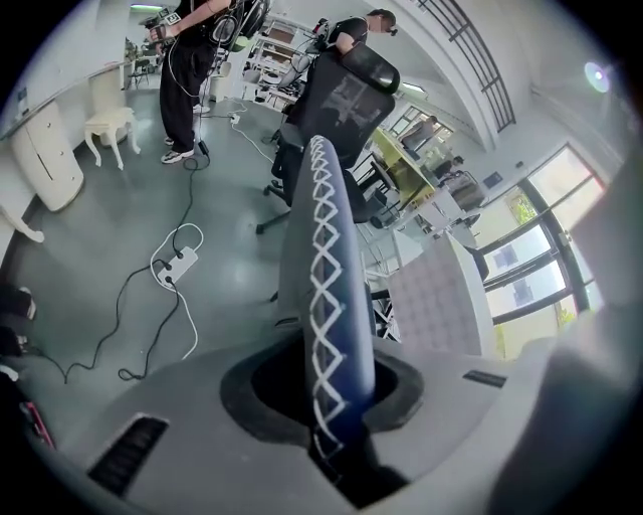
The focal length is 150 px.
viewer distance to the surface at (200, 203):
32.3 in.
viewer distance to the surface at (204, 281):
26.7 in.
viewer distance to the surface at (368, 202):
57.4 in.
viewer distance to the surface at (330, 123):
26.2 in.
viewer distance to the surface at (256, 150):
52.1 in.
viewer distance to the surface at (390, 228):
39.8 in.
